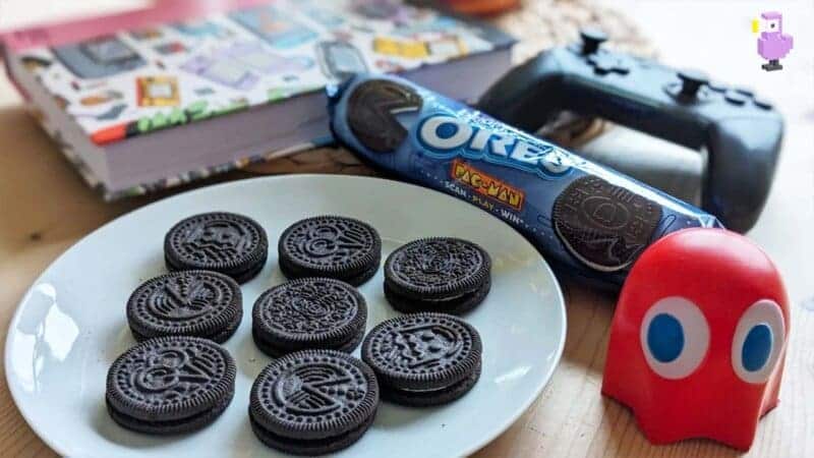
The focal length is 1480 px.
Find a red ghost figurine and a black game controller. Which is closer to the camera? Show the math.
Red ghost figurine: pixel (698, 338), depth ≈ 53.8 cm
Black game controller: pixel (654, 112), depth ≈ 69.8 cm
Depths: 53.8 < 69.8
Answer: red ghost figurine
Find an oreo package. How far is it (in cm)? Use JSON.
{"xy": [509, 174], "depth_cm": 64.2}
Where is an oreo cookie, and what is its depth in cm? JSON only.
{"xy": [170, 385], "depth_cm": 55.1}
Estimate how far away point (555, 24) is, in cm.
87.0
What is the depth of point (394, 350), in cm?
56.8
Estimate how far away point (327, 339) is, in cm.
57.6
